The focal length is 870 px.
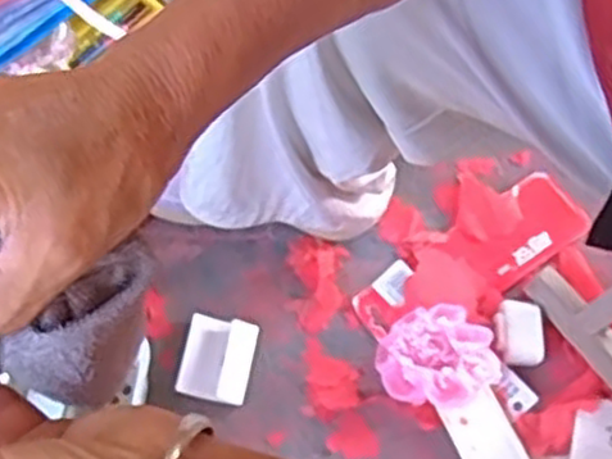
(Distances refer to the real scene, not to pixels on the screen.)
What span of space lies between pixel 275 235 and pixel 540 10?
1.400 ft

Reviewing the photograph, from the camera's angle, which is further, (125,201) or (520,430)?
(520,430)

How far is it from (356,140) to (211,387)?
311 mm

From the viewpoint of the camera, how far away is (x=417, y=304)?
781mm

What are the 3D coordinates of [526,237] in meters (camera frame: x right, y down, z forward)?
(0.204, 0.008, 0.814)

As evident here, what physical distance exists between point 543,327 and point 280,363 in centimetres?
23.1

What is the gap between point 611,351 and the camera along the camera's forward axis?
74.7cm

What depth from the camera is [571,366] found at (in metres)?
0.764

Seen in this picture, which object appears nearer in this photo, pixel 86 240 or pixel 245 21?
pixel 86 240

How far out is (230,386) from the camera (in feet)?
2.425

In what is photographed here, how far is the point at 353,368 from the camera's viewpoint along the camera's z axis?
0.757 metres

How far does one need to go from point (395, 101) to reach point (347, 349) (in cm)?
33.8

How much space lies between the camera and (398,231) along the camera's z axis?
2.678ft

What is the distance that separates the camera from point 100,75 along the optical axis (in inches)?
10.85

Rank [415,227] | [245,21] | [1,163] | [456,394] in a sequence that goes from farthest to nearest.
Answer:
[415,227] → [456,394] → [245,21] → [1,163]

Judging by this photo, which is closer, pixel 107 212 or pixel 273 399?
pixel 107 212

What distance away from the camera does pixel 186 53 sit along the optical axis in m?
0.285

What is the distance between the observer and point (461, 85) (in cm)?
47.0

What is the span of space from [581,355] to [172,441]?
0.578 metres

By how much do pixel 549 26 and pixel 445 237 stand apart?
416 mm

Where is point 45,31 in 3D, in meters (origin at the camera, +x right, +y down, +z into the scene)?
(-0.227, -0.173, 0.757)

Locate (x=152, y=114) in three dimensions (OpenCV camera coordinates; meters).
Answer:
(-0.049, -0.036, 0.274)

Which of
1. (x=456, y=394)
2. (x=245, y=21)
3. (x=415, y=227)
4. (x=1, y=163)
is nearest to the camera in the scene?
(x=1, y=163)
